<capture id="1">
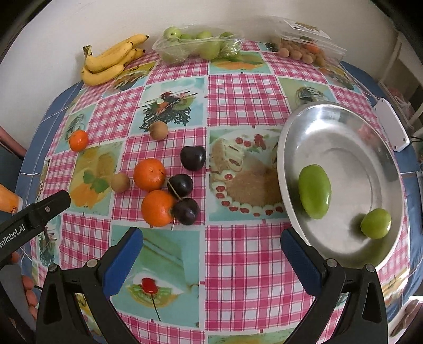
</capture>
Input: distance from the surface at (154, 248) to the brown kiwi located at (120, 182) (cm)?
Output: 8.5
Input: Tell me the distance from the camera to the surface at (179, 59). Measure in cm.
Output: 25.1
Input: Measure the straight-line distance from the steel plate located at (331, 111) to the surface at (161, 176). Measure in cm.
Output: 24.0
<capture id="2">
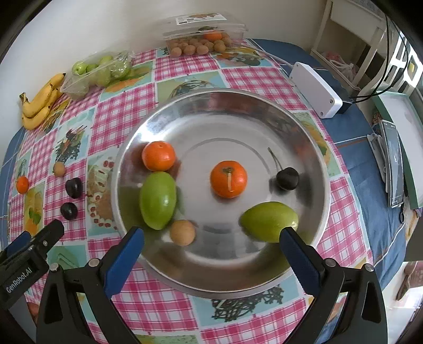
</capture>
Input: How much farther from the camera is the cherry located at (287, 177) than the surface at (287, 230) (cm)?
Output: 6.5
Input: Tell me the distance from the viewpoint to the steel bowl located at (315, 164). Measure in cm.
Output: 15.3
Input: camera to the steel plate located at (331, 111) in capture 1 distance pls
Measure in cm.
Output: 16.6
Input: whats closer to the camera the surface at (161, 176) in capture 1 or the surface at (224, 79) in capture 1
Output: surface at (161, 176) in capture 1
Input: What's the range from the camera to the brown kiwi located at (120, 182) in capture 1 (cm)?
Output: 16.9
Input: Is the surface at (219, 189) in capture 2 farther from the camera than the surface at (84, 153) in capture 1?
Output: no
